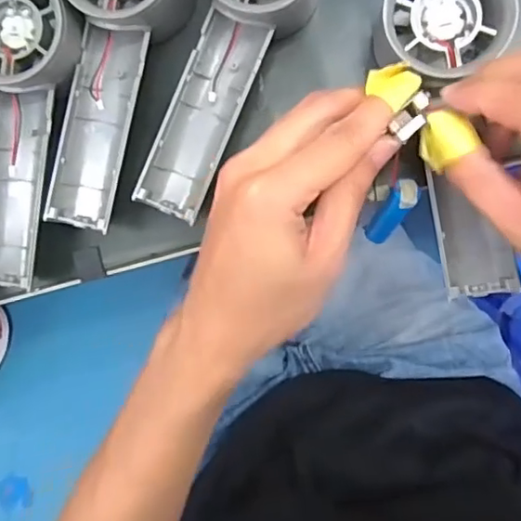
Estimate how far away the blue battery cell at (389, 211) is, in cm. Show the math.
Endpoints: (414, 180), (372, 242)
True size ~ 4.0 cm
Apparent size = sqrt((414 - 372)**2 + (242 - 180)**2) = 75 px
Focal length ~ 580 px
Distance = focal length * true size / apparent size = 580 * 4.0 / 75 = 30.9 cm
